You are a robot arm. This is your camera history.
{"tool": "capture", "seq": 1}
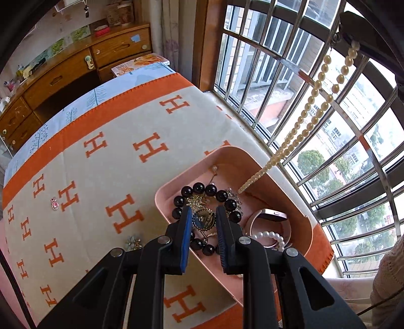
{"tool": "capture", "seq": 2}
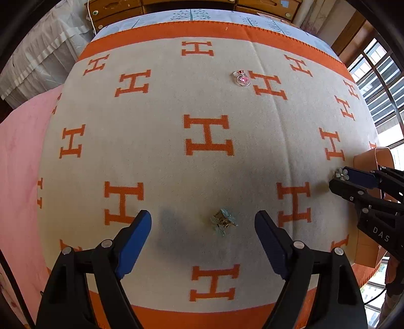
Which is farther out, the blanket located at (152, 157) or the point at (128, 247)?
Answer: the blanket located at (152, 157)
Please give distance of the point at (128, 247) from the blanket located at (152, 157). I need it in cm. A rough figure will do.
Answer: 9 cm
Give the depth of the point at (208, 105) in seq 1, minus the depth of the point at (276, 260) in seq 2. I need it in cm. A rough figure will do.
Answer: 22 cm
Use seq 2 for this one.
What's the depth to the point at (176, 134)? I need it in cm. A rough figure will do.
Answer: 15 cm
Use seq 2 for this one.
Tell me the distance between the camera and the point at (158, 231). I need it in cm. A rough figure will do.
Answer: 13 cm
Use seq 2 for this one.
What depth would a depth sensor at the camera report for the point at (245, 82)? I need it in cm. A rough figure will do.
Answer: 16 cm
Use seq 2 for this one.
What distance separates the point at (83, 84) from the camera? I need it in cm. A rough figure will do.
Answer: 16 cm
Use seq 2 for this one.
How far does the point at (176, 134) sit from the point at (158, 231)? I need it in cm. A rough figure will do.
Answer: 9 cm
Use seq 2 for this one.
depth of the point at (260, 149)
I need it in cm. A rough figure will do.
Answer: 15 cm
